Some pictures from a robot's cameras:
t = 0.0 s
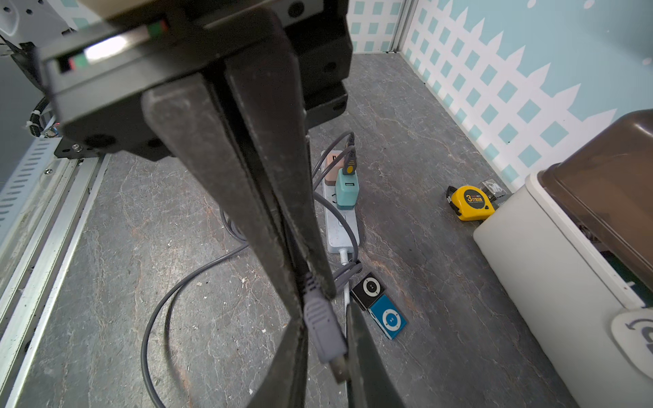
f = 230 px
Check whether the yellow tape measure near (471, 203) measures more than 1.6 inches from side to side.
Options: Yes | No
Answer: Yes
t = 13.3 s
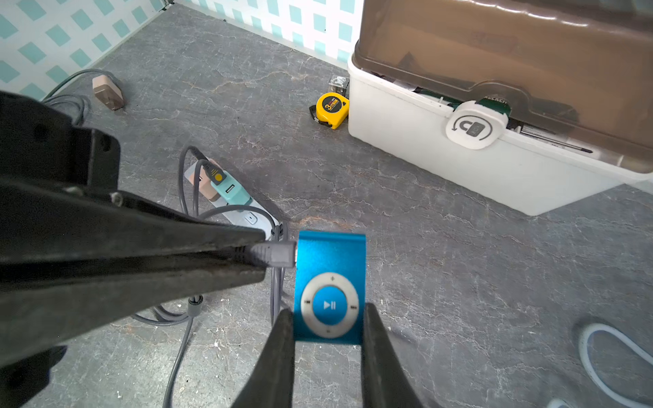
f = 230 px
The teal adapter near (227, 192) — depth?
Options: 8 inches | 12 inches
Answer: 12 inches
